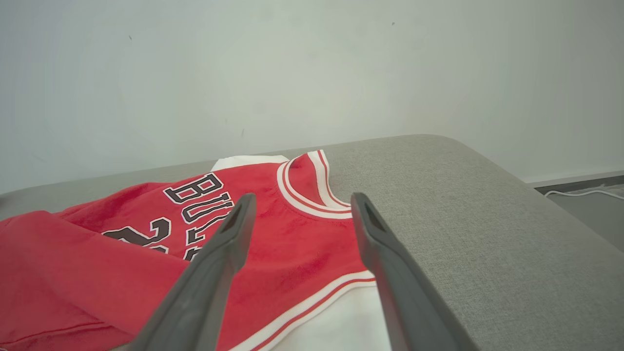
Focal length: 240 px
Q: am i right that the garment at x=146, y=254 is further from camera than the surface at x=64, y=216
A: Nope.
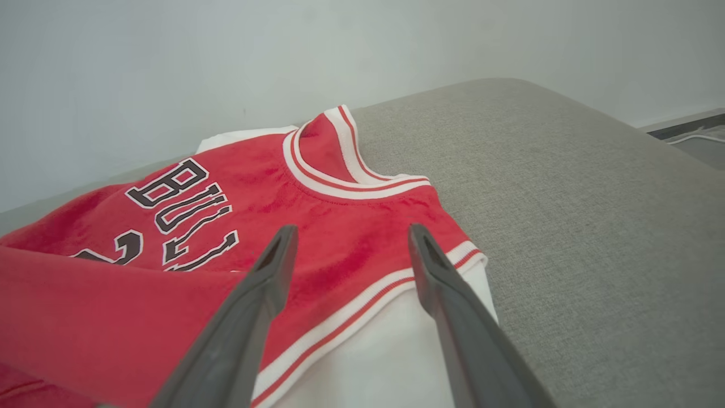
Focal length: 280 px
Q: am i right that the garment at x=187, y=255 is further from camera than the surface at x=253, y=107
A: Nope.
